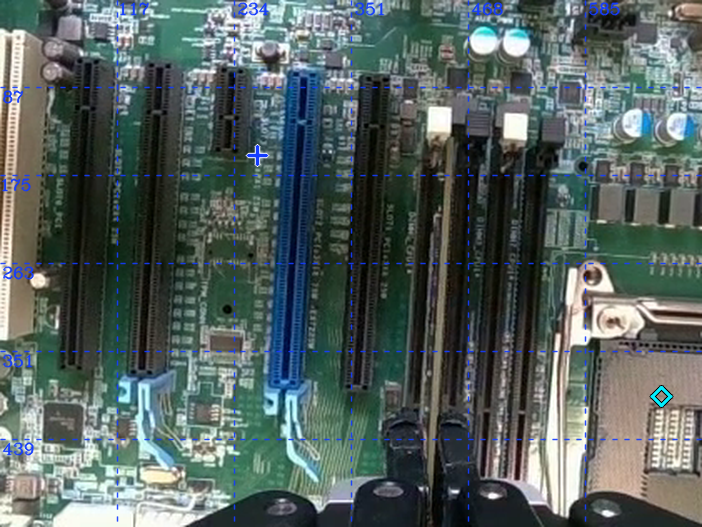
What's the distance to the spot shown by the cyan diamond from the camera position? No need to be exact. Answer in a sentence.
The spot shown by the cyan diamond lies at roughly 19 centimetres from the camera.

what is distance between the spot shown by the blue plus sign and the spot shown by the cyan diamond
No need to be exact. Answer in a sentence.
The direct distance between the spot shown by the blue plus sign and the spot shown by the cyan diamond works out to 14 centimetres.

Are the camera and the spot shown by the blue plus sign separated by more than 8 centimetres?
yes

